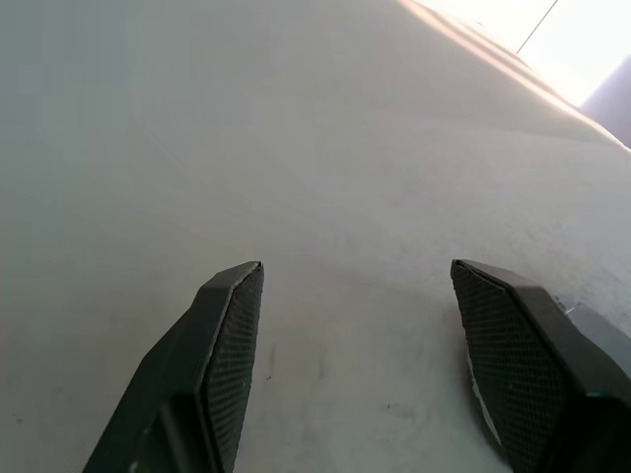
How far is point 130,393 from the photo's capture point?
0.196 ft

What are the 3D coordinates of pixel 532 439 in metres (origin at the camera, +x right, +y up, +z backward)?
(0.036, -0.035, -0.067)

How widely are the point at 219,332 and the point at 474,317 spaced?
5.9 cm

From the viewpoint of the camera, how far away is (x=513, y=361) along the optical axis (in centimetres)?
7.2

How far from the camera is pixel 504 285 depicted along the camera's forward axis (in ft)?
0.257

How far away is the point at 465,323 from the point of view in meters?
0.097

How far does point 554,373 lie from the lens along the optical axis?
2.39 inches

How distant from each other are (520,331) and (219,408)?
0.054 meters

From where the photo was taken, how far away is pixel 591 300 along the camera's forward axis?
0.298 meters

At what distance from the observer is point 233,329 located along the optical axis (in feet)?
0.240

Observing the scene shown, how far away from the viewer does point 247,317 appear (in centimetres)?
8.5

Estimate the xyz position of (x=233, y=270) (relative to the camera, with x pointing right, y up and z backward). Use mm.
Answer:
(-20, -7, -91)

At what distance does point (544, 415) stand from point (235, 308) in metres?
0.056

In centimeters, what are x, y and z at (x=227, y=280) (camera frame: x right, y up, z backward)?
(-2.0, -0.9, -8.2)

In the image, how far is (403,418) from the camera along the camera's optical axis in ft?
0.550
